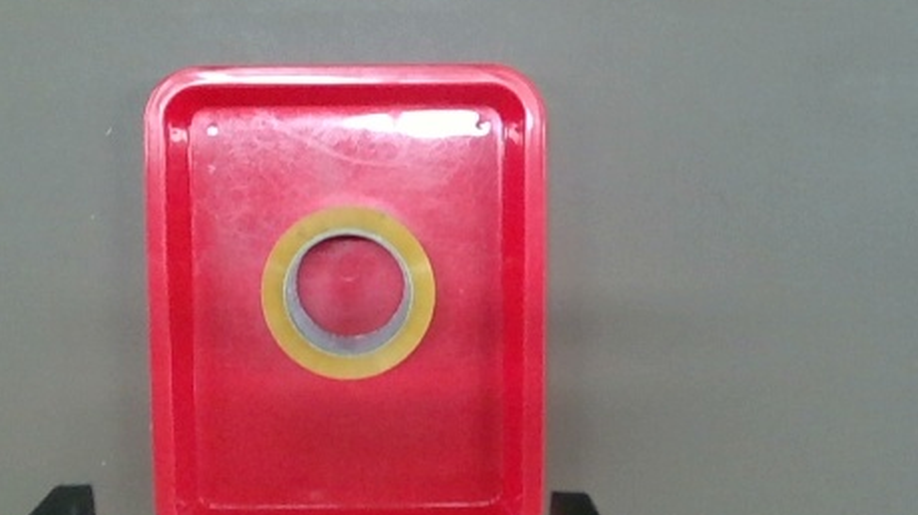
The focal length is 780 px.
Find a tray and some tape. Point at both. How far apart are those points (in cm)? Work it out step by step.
Tray: at (218, 444), depth ≈ 55.0 cm
Tape: at (348, 292), depth ≈ 54.5 cm
Offset across the image ≈ 14.3 cm
Depth offset = 55.0 - 54.5 = 0.5 cm
Distance = sqrt(offset across the image^2 + depth offset^2) = sqrt(14.3^2 + 0.5^2) = 14.3 cm
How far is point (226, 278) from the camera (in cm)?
54.3
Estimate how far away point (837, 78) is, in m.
0.539
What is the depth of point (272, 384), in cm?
54.9
